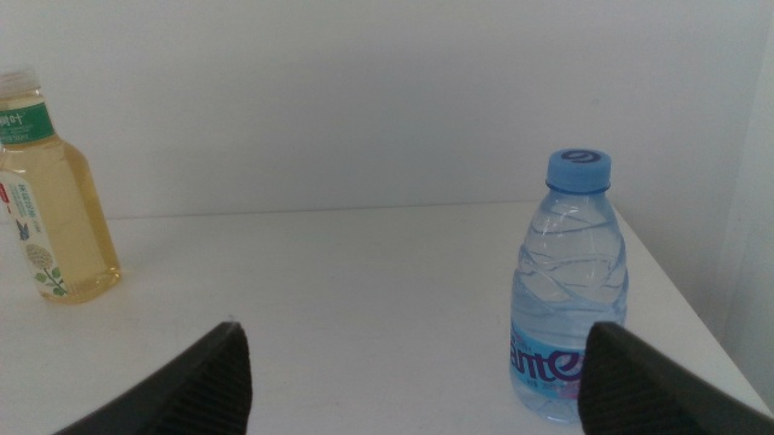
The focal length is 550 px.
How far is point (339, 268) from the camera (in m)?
0.52
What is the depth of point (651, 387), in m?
0.09
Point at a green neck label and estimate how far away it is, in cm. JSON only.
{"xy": [26, 122], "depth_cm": 43.9}
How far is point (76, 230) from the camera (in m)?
0.48
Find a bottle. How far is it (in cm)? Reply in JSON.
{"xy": [571, 276], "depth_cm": 28.9}
